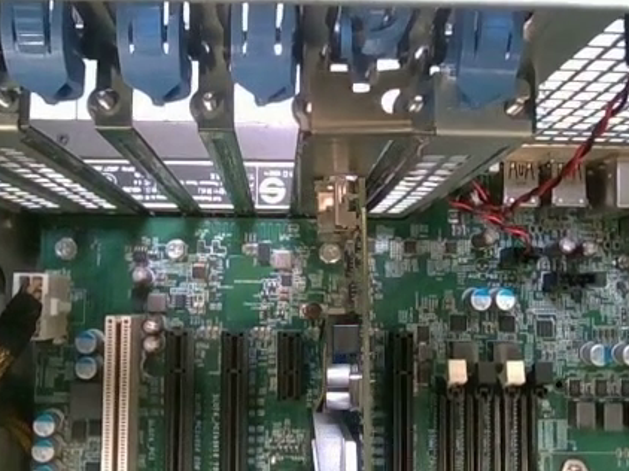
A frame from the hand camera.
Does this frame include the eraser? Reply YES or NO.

NO

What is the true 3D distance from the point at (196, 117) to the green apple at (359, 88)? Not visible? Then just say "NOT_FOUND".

NOT_FOUND

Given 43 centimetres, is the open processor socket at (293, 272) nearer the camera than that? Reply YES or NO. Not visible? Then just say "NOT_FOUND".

NOT_FOUND

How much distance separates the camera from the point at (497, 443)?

Its depth is about 21.8 centimetres.

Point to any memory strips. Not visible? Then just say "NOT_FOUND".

(480, 415)

